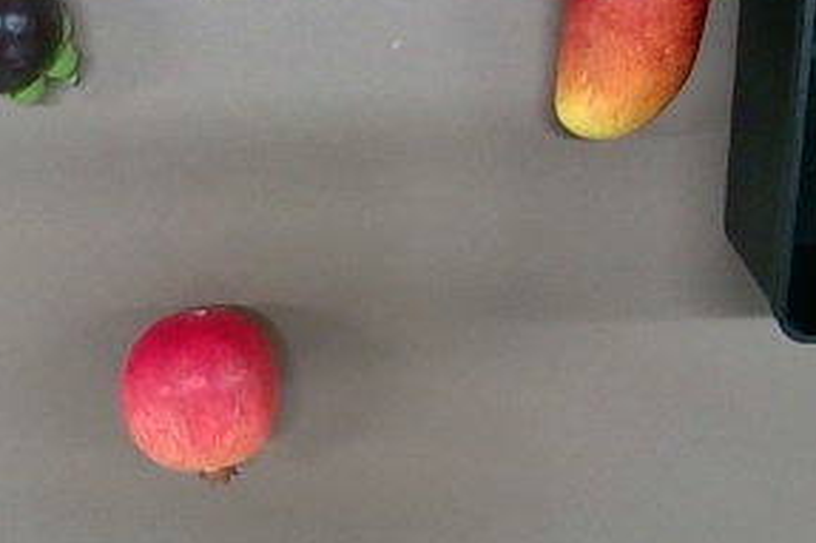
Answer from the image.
**Question:** Is a small rightward camera yaw a good way to centre the pomegranate?
A: no B: yes
**Answer:** A

**Question:** To get the pomegranate out of the picture by the shortest sideways route, do I slide it left or right?
A: left B: right
**Answer:** A

